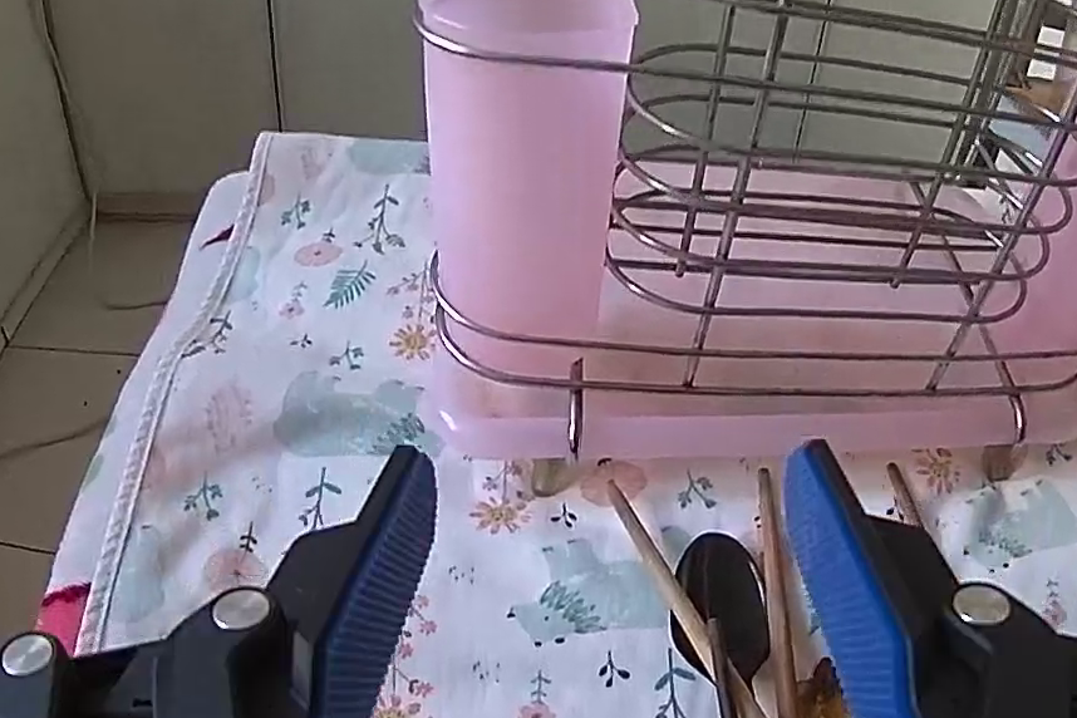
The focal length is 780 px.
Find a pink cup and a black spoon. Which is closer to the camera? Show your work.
Pink cup: pixel (526, 143), depth ≈ 20.1 cm
Black spoon: pixel (721, 580), depth ≈ 23.1 cm
Compare the depths: 20.1 < 23.1
Closer to the camera: pink cup
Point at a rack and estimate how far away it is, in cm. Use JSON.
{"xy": [881, 229], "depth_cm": 35.1}
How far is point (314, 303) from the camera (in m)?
0.324
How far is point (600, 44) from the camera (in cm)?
18.7
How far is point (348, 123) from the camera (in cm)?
108.1
